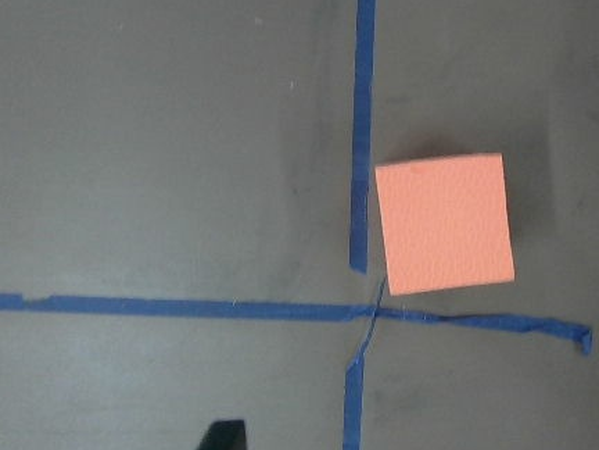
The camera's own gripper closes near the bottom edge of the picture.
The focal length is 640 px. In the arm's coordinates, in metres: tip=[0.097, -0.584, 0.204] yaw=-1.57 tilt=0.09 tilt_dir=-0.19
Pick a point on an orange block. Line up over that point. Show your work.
Orange block: at (441, 204)
Where the gripper would land: (409, 298)
Offset right in the picture ~ 0.014 m
Offset up in the picture ~ 0.053 m
Picture right, in the arm's axes = (cos(yaw), sin(yaw)) = (cos(-1.57), sin(-1.57)) = (0.001, -1.000)
Picture up, in the arm's axes = (-sin(yaw), cos(yaw)) = (1.000, 0.001)
Move = offset right * picture right + offset up * picture up = 0.014 * (0.001, -1.000) + 0.053 * (1.000, 0.001) = (0.053, -0.014) m
New position = tip + move = (0.097, -0.584) + (0.053, -0.014) = (0.150, -0.598) m
Distance to move = sqrt(0.053**2 + (-0.014)**2) = 0.055 m
Lined up already (within 0.02 m)? 0.055 >= 0.02, so no
